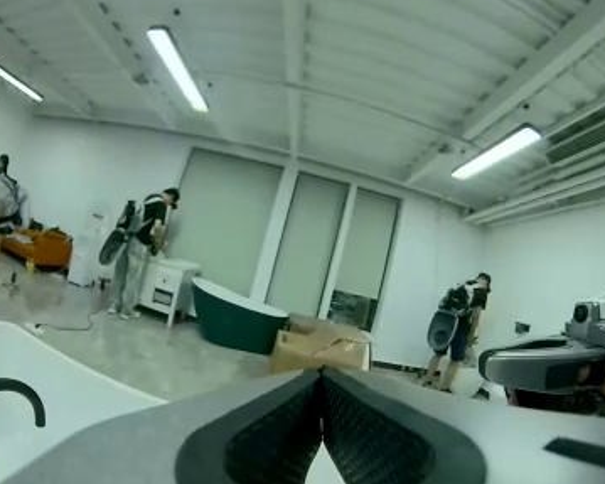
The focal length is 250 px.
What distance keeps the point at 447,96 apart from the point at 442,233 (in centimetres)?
221.9

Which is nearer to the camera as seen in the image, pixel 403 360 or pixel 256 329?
pixel 256 329

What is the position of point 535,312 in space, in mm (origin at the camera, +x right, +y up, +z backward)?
(2759, -846, -2320)

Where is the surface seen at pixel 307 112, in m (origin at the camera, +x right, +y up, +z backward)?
(0.051, 1.486, -2.732)

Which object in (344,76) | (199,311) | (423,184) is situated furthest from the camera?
(423,184)

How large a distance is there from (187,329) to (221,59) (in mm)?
3037

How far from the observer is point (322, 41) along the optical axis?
5.582ft

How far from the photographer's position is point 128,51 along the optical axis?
202.4 cm

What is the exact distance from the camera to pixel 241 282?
11.567 feet

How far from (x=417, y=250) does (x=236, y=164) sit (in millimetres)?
2958

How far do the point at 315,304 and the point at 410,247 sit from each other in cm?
161.4

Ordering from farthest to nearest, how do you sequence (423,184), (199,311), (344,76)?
(423,184)
(199,311)
(344,76)

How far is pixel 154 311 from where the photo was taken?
313.3 cm

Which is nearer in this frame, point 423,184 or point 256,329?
point 256,329

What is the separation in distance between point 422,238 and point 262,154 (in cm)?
268.2

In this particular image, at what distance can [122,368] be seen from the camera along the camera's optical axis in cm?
164.9

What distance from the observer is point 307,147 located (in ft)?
11.322

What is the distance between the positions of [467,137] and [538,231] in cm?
175.3

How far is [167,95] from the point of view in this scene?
288.0cm

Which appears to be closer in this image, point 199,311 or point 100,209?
point 199,311

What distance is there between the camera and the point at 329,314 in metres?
3.591

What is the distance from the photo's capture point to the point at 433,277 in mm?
3492

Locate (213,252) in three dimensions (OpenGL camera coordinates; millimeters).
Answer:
(-1275, -144, -3541)
